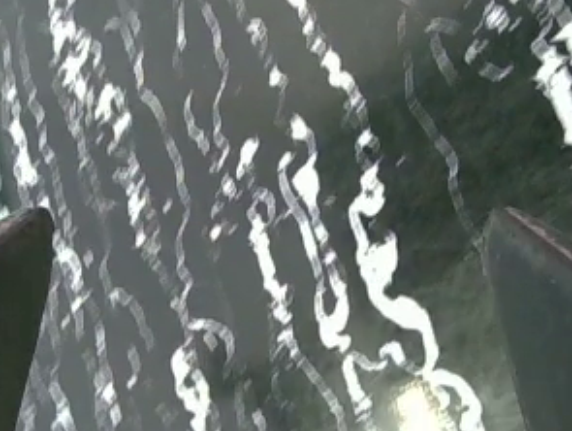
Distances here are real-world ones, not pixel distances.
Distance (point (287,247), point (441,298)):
98 mm
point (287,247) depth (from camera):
419 mm
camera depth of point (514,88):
321 mm
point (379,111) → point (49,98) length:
322 mm
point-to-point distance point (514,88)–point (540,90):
11 mm
